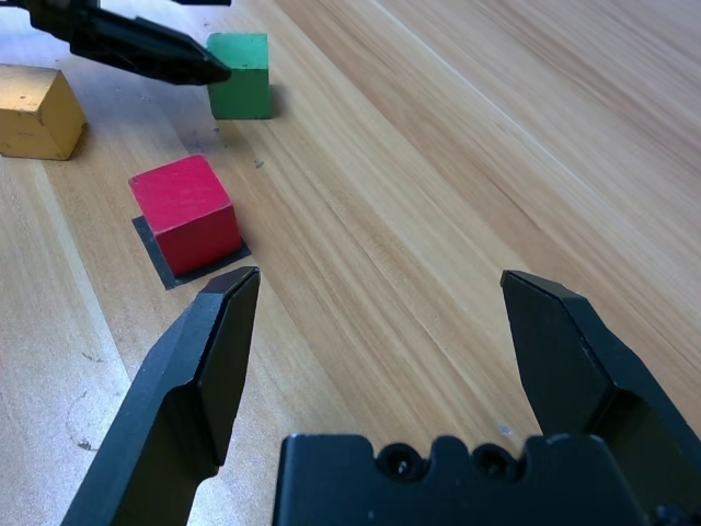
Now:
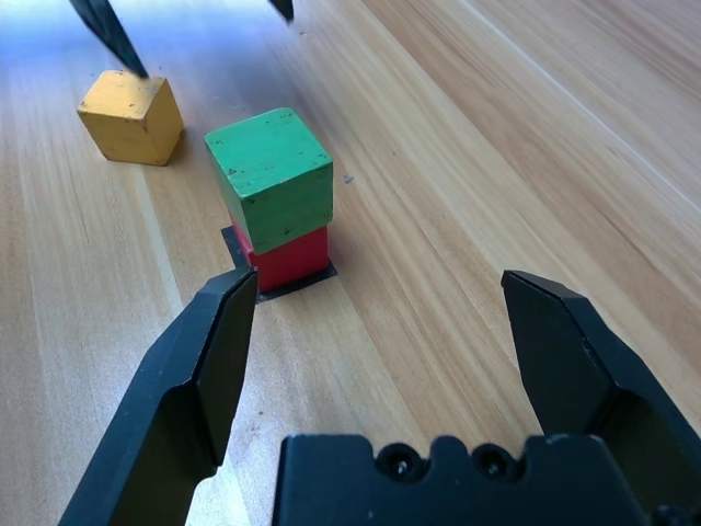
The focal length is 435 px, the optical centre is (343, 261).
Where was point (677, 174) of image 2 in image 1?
[555, 146]
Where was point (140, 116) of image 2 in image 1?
[34, 109]
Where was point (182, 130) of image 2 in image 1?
[84, 124]
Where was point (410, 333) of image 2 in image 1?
[323, 303]
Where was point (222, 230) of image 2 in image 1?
[133, 220]
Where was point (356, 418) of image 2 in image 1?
[276, 384]
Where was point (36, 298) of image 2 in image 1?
out of view
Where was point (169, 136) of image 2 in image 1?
[70, 130]
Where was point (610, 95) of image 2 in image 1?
[498, 78]
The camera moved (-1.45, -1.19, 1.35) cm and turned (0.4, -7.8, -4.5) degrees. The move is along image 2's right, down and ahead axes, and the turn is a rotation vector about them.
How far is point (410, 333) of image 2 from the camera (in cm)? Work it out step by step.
Same point in image 1: (323, 303)
Lens distortion: small
Without the rotation = (323, 303) rotated by (-0.4, 7.8, 4.5) degrees = (379, 307)
Disparity in x = 379 - 410 = -31 px
Pixels from centre = 379 - 343 = 36 px
Depth = (focal length × move right - pixels from centre × move ahead) / disparity = (435 × (-1.45) - 36 × 1.35) / (-31) = (-630.75 - 48.6) / (-31) = -679.35 / (-31) = 21.9 cm
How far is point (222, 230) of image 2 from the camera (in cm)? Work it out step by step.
Same point in image 1: (133, 220)
Lens distortion: small
Without the rotation = (133, 220) rotated by (-0.4, 7.8, 4.5) degrees = (205, 212)
Disparity in y = 212 - 230 = -18 px
Pixels from centre = 212 - 261 = -49 px
Depth = (focal length × move down - pixels from centre × move ahead) / disparity = (435 × (-1.19) - (-49) × 1.35) / (-18) = (-517.65 - (-66.15)) / (-18) = -451.5 / (-18) = 25.1 cm
